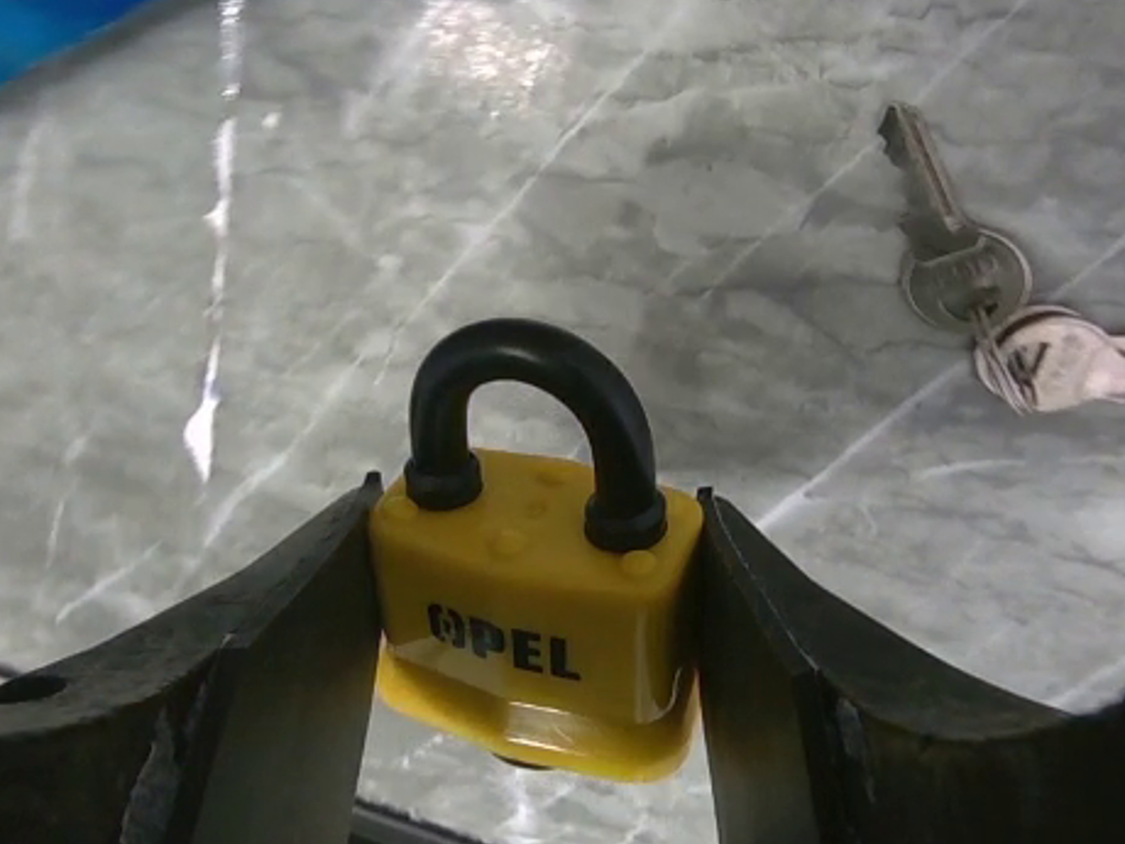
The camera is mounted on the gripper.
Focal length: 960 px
Find the depth of the padlock at (531,571). (in inches) Round it. Say it as you would aloud.
Five inches
Would the padlock at (531,571) make it through a 0.8 inches-wide passage? True or false?
False
Report the point-to-point distance between the key at (964,270) and the padlock at (531,571). (in inches) Round it. Say it as you would aloud.
Three inches
